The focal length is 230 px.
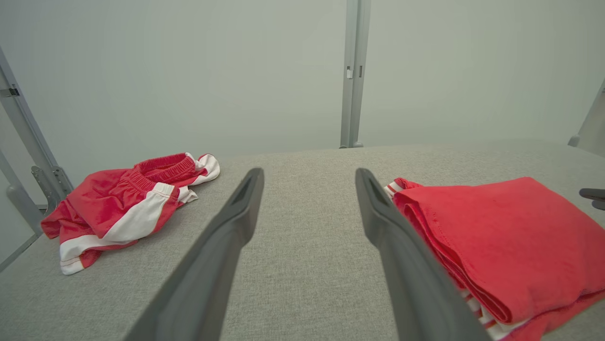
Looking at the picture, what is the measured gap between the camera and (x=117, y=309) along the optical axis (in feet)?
0.689

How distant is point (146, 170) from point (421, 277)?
15.75 inches

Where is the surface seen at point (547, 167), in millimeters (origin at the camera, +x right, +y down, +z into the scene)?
(450, 8, 404)

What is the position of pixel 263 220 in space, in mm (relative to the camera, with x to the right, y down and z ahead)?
(-50, 74, 299)

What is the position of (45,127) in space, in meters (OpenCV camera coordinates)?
(-0.824, -0.114, 0.703)

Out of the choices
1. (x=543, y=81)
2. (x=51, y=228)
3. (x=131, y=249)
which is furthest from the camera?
(x=543, y=81)

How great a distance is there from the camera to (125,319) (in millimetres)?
202

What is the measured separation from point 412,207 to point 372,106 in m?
0.599

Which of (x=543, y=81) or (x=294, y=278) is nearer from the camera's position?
(x=294, y=278)

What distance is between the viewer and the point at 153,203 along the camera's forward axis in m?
0.268

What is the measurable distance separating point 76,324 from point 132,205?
12.4 centimetres

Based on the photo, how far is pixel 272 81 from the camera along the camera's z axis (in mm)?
710

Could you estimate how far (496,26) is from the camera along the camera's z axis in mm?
692

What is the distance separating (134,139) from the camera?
2.460 ft

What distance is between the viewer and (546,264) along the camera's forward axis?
0.201m

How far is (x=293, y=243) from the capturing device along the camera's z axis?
0.267 m

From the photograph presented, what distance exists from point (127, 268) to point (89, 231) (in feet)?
0.269

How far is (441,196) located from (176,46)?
2.410ft

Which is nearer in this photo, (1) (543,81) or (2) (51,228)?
(2) (51,228)

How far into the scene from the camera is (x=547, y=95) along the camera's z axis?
81.0 centimetres

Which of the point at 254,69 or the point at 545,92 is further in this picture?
the point at 545,92

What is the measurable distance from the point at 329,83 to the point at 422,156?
1.287 ft

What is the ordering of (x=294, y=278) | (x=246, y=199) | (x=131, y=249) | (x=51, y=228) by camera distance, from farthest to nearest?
(x=51, y=228)
(x=131, y=249)
(x=294, y=278)
(x=246, y=199)
